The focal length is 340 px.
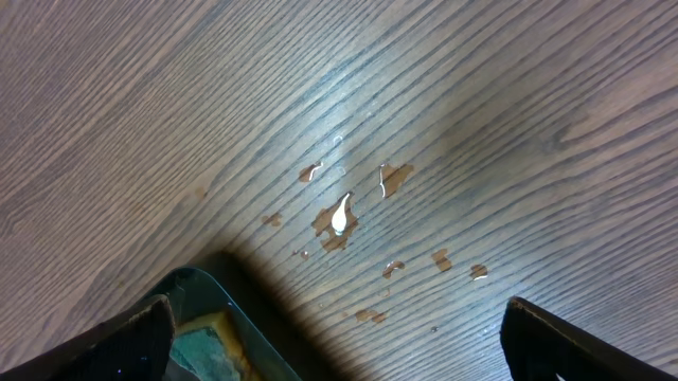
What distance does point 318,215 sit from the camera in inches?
9.94

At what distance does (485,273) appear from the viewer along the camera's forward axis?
23.9cm

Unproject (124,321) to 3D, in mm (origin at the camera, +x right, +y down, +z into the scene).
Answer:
(-47, 29, 76)

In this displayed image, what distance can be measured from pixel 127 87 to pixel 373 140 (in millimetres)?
190

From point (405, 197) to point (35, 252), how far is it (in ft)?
1.098

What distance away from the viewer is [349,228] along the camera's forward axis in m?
0.250

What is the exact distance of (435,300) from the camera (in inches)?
9.85

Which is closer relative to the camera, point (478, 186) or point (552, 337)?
point (552, 337)

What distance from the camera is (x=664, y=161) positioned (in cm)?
20.5

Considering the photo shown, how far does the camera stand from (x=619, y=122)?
205 mm

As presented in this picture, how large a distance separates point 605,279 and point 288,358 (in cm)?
22.0

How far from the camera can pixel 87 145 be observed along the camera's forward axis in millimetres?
276

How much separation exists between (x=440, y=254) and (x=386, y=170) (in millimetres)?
71

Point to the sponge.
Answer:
(201, 339)

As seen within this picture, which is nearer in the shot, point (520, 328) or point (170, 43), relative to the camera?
point (520, 328)

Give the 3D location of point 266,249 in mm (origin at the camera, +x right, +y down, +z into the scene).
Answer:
(-54, 47, 266)

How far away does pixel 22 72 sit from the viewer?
0.891ft

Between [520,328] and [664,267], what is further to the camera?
[664,267]
